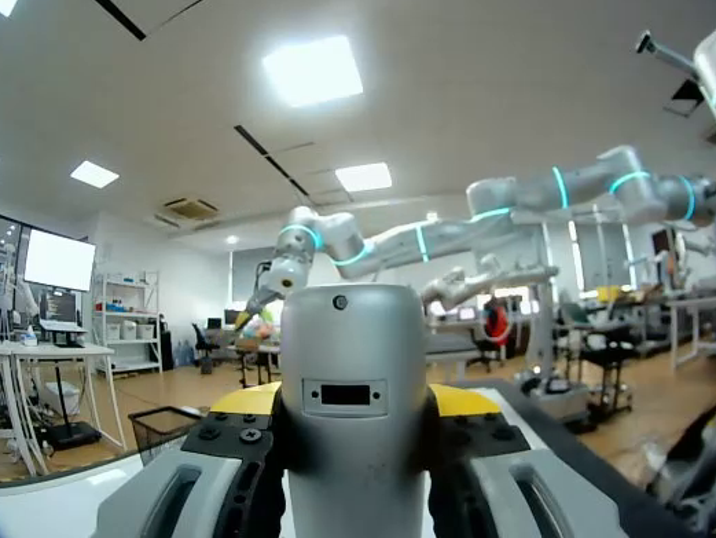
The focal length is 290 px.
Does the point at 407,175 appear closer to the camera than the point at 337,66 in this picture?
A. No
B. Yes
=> A. No
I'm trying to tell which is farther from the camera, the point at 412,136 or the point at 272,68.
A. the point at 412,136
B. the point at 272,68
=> A. the point at 412,136
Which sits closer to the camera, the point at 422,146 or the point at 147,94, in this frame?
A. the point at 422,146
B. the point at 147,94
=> B. the point at 147,94
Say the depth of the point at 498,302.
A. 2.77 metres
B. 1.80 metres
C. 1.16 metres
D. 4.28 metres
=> D. 4.28 metres
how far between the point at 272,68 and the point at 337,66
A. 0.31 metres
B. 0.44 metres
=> B. 0.44 metres
